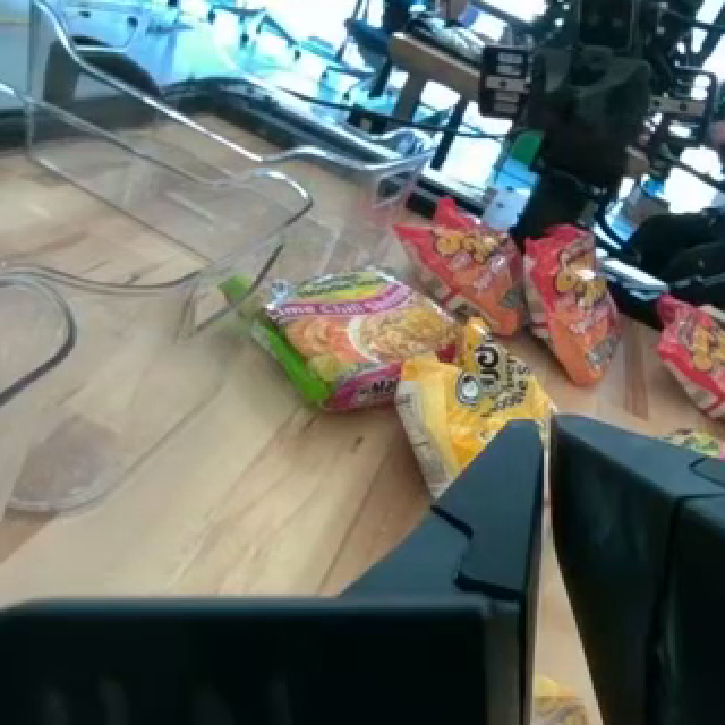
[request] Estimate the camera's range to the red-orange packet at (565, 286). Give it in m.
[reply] 0.571
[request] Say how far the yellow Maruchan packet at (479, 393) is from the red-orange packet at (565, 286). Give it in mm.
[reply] 221
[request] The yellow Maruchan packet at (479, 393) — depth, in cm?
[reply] 37.1
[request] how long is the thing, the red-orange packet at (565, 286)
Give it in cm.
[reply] 12.2
